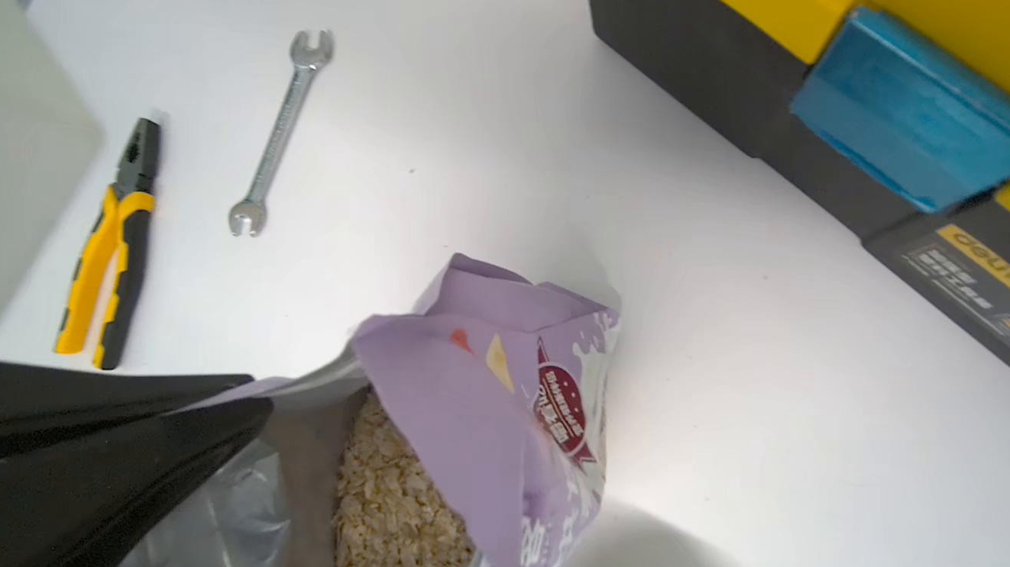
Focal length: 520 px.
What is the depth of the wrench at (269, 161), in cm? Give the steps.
Real size ≈ 13.7 cm
Endpoints: (243, 233), (313, 46)
Apparent size = √((313 - 243)² + (233 - 46)²) = 200 px
Distance = focal length × real size / apparent size = 520 × 13.7 / 200 = 35.6 cm
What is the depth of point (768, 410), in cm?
29.0
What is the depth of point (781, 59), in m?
0.192
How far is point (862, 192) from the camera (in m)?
0.242
